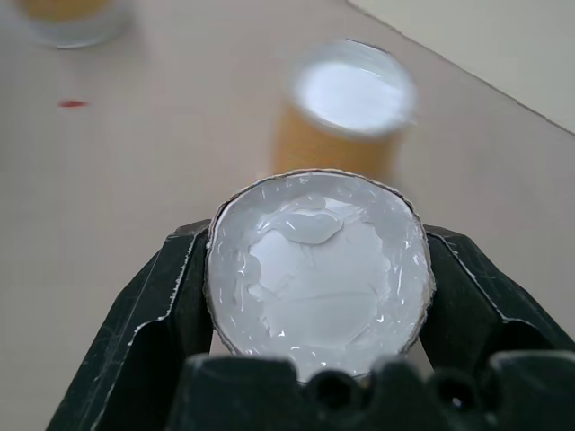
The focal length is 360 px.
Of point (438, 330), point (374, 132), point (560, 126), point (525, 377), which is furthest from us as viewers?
point (560, 126)

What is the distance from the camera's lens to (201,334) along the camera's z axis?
0.07 m

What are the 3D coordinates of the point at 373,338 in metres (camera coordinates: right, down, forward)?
(0.019, 0.026, 0.075)

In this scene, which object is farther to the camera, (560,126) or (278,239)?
(560,126)

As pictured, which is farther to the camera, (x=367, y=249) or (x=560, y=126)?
(x=560, y=126)

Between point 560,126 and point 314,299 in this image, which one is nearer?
point 314,299

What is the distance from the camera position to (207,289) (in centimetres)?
7.7

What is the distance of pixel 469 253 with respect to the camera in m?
0.07

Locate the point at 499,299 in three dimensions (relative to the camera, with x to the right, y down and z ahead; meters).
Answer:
(0.039, 0.015, 0.063)

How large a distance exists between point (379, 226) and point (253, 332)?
3.8 cm

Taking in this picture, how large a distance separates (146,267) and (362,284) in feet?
0.15

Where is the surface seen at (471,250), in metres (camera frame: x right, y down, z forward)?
(0.040, 0.008, 0.075)

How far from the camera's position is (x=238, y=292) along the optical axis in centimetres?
7.9

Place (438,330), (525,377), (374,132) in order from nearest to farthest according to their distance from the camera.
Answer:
1. (525,377)
2. (438,330)
3. (374,132)

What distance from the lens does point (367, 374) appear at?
0.06 m

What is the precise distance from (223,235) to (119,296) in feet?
0.09

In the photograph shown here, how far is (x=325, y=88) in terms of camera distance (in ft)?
0.49

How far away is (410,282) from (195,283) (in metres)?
0.05

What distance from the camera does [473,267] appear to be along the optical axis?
70mm

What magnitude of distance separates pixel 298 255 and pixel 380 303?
0.02 meters

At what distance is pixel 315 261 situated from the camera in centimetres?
8.5

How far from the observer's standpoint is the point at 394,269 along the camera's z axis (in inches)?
3.18
